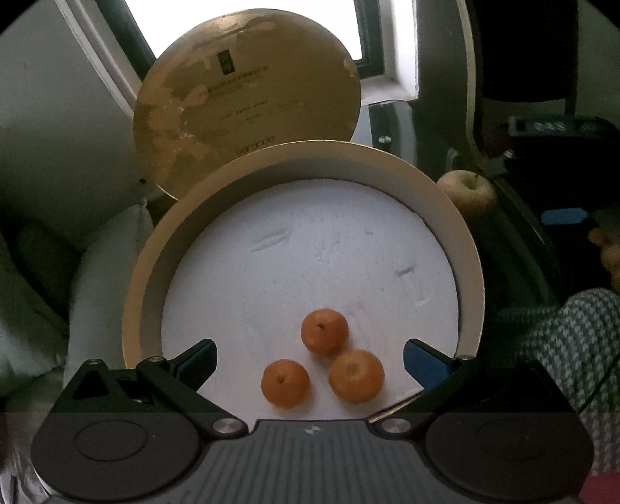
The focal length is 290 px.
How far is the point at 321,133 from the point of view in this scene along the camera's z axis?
365 mm

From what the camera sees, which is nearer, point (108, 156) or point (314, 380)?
point (314, 380)

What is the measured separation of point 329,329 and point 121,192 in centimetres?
51.2

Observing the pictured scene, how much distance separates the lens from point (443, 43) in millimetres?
342

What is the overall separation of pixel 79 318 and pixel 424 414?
1.758ft

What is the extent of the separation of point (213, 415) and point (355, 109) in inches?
16.02

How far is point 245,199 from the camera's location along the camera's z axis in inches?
14.84

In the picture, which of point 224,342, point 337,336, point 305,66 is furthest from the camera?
point 305,66

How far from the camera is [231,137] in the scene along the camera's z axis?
0.36m

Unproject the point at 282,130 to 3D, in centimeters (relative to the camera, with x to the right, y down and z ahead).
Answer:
(-4.4, -19.5, 36.2)

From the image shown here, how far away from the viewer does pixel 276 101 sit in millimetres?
352

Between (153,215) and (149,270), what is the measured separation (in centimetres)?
18.9

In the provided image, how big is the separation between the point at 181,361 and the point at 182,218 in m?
0.28

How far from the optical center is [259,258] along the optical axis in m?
0.33

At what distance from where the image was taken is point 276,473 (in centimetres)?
4.3

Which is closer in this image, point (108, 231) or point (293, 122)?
point (293, 122)

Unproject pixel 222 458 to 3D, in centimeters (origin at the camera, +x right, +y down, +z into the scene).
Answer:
(-1.8, 3.7, 4.6)

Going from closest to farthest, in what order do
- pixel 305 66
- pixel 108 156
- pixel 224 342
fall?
pixel 224 342, pixel 305 66, pixel 108 156

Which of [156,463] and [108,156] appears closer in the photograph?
[156,463]

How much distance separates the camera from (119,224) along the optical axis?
43.0 centimetres

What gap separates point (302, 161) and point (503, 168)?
33.0cm

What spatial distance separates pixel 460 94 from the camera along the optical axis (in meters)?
0.40

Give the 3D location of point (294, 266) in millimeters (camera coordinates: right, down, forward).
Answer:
(-22, -5, 317)
